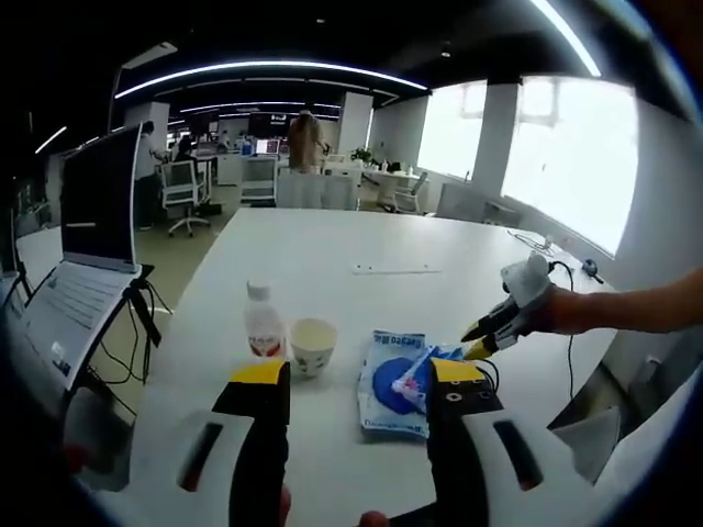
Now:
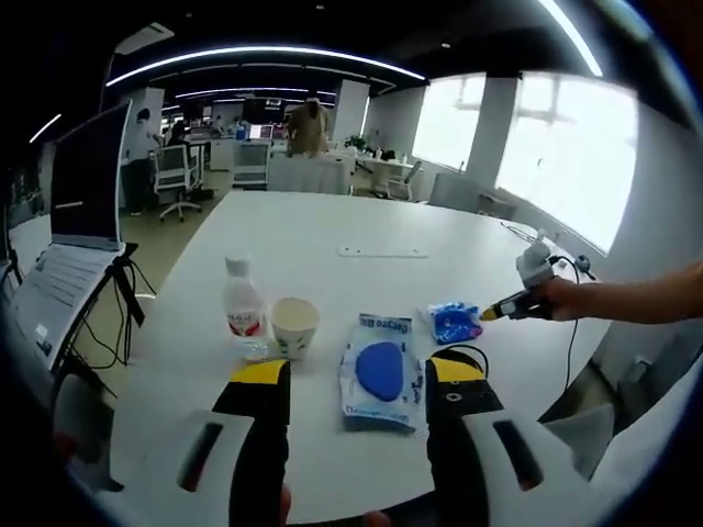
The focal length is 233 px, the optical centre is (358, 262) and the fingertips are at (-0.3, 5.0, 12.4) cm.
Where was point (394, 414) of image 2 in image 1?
[409, 425]
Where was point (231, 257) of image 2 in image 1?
[253, 283]
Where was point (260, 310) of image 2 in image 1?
[281, 332]
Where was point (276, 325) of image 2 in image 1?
[296, 345]
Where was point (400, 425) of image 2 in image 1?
[415, 436]
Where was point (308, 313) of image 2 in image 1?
[327, 334]
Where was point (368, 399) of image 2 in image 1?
[385, 412]
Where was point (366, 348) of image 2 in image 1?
[382, 364]
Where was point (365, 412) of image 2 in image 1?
[382, 425]
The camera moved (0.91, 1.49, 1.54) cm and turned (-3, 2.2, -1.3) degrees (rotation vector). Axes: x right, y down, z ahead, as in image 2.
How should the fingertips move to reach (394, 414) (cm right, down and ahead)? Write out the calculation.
Same point in image 1: (409, 425)
Lens distortion: too large to triangulate
Depth ≈ 26.7 cm
Right of the camera ≈ 4.9 cm
Down from the camera ≈ 20.9 cm
From the fingertips = (right, down, depth) - fingertips = (4.9, 20.9, 26.7) - (-0.3, 5.0, 12.4) = (5.2, 15.9, 14.3) cm
Would closing now pinch that exact spot? no
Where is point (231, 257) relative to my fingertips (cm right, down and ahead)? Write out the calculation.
Same point in image 1: (253, 283)
Lens distortion: too large to triangulate
Depth ≈ 23.4 cm
Right of the camera ≈ -14.3 cm
Down from the camera ≈ -0.5 cm
From the fingertips = (right, down, depth) - fingertips = (-14.3, -0.5, 23.4) - (-0.3, 5.0, 12.4) = (-14.0, -5.5, 11.0) cm
Would closing now pinch that exact spot? no
